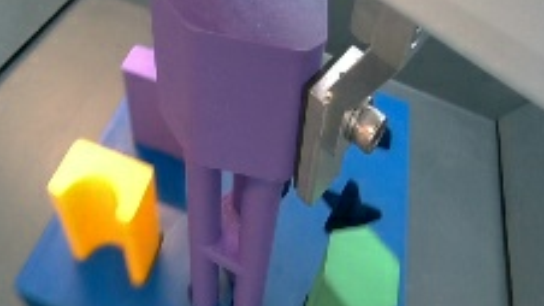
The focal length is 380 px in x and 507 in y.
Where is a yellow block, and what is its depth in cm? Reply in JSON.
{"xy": [102, 196], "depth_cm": 21.1}
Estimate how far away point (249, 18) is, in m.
0.111
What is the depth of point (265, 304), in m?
0.228
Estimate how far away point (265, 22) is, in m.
0.110
